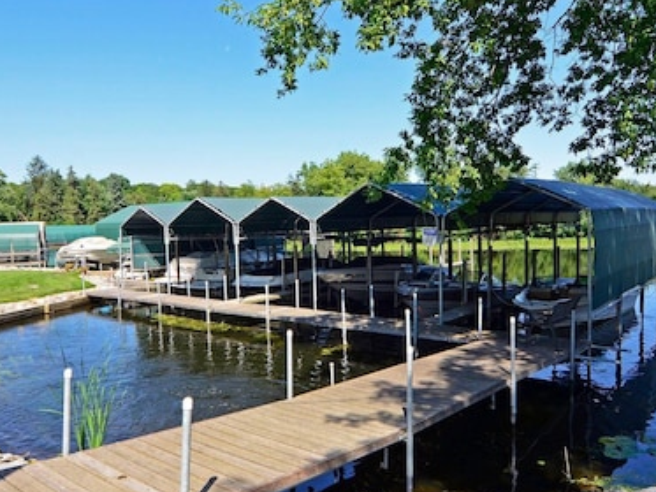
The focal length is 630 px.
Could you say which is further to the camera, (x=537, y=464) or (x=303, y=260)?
(x=303, y=260)

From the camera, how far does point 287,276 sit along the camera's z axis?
26.8m

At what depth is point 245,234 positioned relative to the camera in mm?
28408

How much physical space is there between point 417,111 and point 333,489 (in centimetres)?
603

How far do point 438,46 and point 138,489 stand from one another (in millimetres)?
7714

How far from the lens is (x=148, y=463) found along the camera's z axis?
272 inches

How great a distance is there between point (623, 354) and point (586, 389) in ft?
13.3

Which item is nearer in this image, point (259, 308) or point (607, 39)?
point (607, 39)

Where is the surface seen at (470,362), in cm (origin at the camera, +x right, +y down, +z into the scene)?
(283, 232, 1225)

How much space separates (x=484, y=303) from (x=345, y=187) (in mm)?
43914

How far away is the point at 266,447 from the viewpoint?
296 inches

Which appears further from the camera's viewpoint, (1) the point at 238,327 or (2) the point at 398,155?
(1) the point at 238,327

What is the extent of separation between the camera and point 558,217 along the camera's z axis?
1962 cm

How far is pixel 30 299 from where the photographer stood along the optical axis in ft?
83.9

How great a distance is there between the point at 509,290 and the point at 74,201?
220 feet

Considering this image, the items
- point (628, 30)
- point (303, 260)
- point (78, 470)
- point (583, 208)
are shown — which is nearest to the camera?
point (78, 470)

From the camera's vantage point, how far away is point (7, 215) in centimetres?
7332

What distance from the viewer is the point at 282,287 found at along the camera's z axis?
2589 cm

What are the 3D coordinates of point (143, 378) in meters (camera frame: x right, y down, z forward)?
(-4.47, 3.24, 15.38)

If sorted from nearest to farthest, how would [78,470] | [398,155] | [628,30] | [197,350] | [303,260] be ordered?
[78,470], [628,30], [398,155], [197,350], [303,260]

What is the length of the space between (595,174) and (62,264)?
35.6 m

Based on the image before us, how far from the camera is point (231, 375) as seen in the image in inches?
620

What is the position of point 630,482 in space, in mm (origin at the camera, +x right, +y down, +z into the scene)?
(4385, 3429, 8827)
